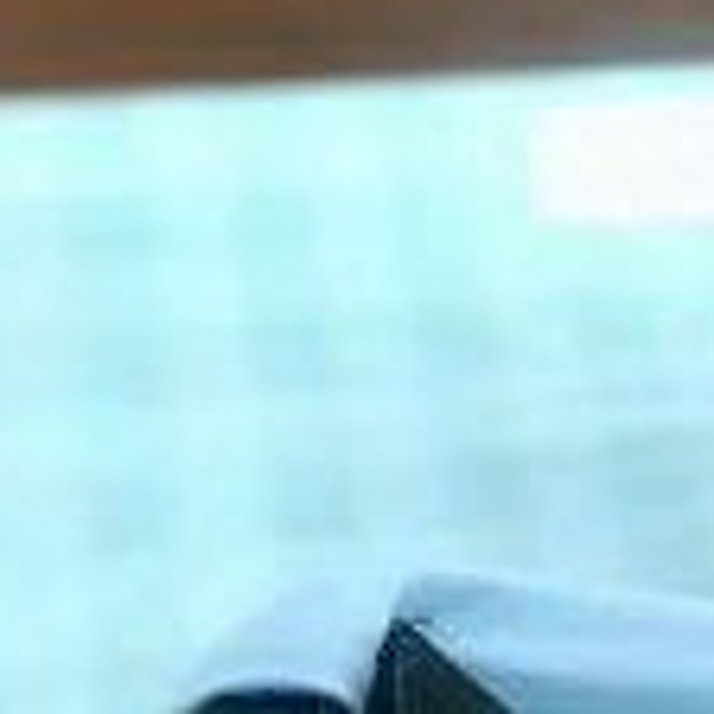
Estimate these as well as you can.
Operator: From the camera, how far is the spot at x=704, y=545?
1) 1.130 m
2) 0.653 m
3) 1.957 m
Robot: 2)
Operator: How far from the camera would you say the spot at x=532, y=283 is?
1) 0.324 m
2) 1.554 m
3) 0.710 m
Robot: 3)
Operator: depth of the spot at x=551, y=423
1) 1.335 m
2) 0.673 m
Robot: 2)
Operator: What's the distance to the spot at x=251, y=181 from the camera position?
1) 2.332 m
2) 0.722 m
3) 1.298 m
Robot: 2)
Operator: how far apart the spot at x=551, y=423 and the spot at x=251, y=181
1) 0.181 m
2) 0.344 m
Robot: 1)
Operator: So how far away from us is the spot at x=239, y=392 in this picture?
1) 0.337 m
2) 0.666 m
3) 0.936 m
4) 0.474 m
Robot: 2)
